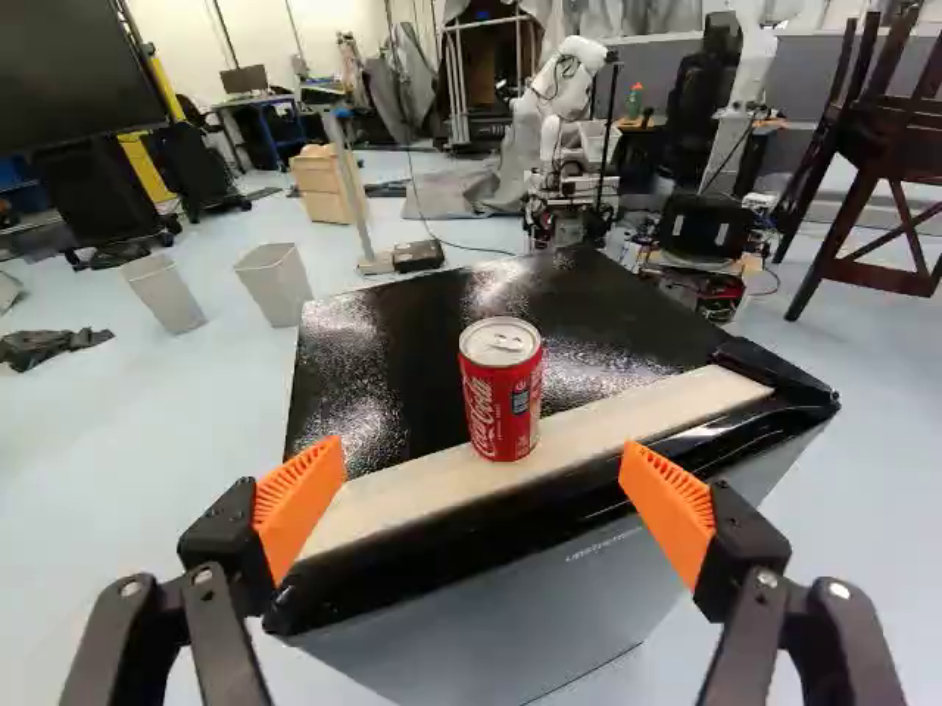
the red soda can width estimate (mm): 54
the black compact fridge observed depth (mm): 389
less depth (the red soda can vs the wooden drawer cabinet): red soda can
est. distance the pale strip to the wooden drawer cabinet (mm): 3629
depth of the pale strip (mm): 266
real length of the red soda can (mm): 112
